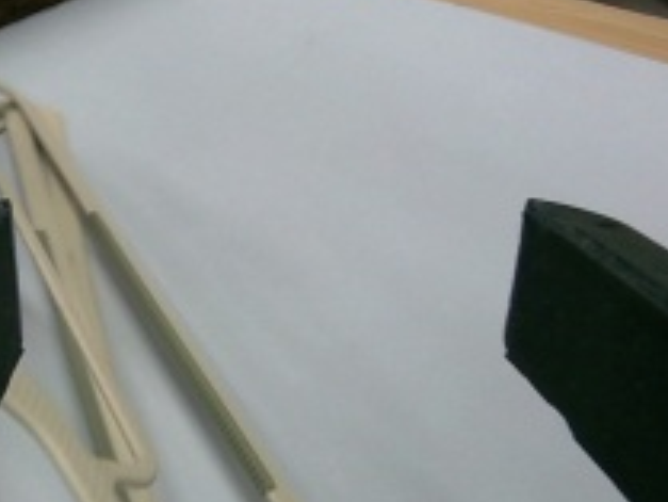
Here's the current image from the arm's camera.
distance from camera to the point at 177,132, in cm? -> Looks like 36.6 cm.
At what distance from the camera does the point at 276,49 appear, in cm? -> Approximately 43.0 cm.
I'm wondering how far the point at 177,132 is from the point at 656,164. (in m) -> I get 0.233 m.
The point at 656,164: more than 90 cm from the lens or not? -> No
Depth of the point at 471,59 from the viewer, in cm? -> The point at 471,59 sits about 42.0 cm away.
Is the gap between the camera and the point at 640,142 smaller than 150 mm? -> No
